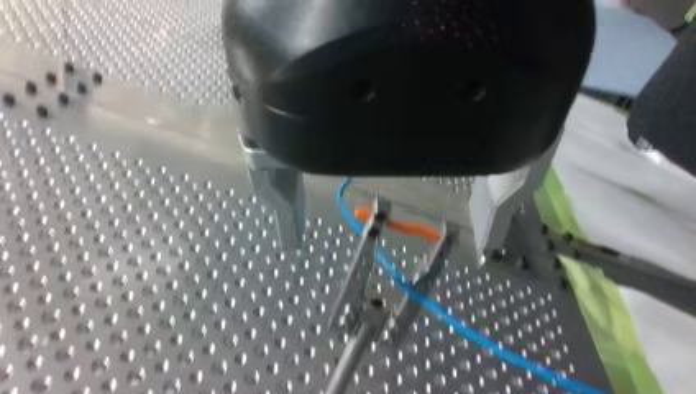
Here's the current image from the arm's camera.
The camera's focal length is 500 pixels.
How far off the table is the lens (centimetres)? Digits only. 25.7
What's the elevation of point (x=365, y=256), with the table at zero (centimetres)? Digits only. 14.4
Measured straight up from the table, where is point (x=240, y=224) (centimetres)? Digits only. 0.0
